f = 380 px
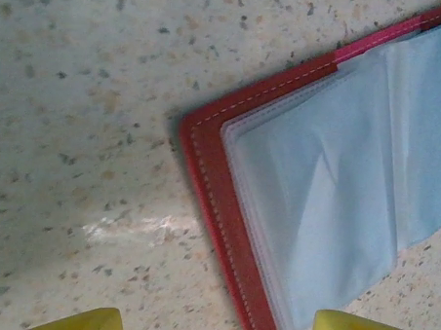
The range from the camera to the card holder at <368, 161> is 14.0 cm.
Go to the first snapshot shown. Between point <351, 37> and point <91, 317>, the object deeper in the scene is point <351, 37>.
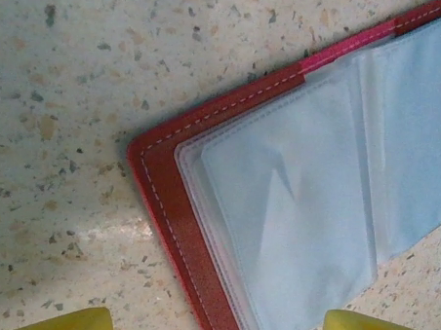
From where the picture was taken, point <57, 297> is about 10.2 cm away.
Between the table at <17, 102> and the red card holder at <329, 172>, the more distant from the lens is the red card holder.
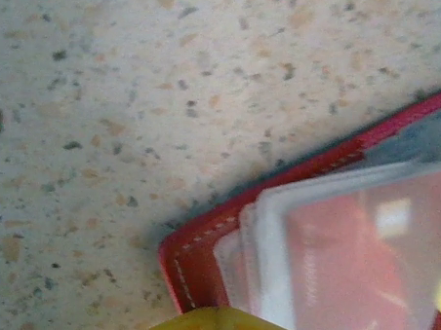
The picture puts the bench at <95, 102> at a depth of 6.9 cm.
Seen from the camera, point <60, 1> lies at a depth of 6.2 cm.
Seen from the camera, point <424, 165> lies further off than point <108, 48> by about 3.5 cm.
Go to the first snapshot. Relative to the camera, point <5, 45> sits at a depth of 8.5 cm.
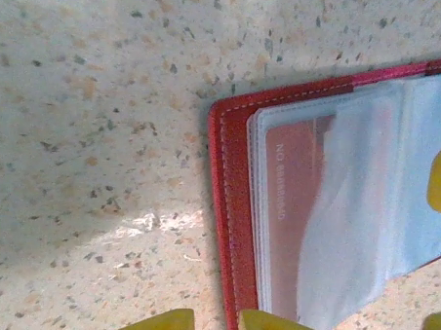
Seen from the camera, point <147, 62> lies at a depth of 10.6 cm.
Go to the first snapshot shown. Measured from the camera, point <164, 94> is 10.6 cm away.
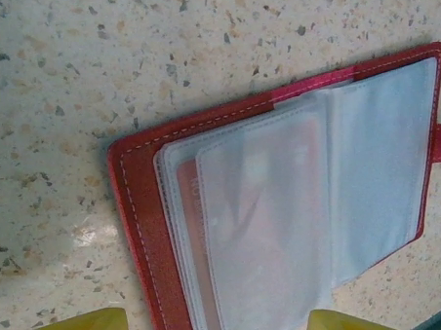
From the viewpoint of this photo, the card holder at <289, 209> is 13.7 cm away.
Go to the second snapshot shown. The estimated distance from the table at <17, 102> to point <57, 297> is 5.4 cm.
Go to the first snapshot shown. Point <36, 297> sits 10.4 cm from the camera.
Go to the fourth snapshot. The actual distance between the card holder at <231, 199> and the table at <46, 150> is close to 5.7 cm.
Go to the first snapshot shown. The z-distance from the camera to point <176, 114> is 10.9 cm.
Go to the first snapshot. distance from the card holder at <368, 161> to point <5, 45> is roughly 11.9 cm
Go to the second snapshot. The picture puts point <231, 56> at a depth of 10.7 cm.
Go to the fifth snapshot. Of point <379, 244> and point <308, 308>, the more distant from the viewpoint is point <379, 244>.
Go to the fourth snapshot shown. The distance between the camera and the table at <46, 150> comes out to 9.9 cm.
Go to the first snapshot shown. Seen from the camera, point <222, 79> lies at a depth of 11.3 cm.
